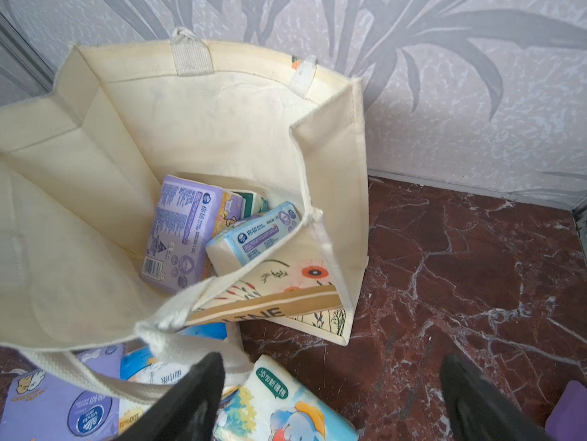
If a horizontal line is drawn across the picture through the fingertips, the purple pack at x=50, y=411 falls below it.
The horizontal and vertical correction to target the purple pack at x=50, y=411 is 32.6 cm left and 22.3 cm down.
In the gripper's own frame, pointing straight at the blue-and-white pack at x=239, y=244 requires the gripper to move down.
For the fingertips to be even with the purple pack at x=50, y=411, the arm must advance 10.0 cm.
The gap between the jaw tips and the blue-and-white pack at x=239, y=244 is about 22.5 cm.
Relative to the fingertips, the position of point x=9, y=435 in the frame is lower.
